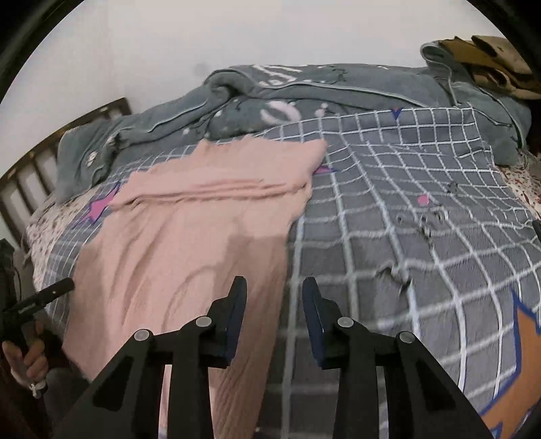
Checking: how far is the point at (387, 151) from my camera right now? No need to be exact.

30 cm.

does the point at (385, 79) exceed 20 cm in distance from the camera
(Y/N)

Y.

Please compute the straight-line distance between the point at (385, 79) and the point at (248, 214). No need to be exact.

47 cm.

Would you say the point at (338, 200) is behind the point at (373, 100), depth-wise, from the camera's view? (Y/N)

N.

Tell me the distance from the camera to the point at (257, 209). No need to be exact.

23 cm.

How far is the point at (233, 203) from where the picture was taken? No need to be exact.

25 cm.

what depth is the point at (248, 214) at
No need to be exact.

23 cm.

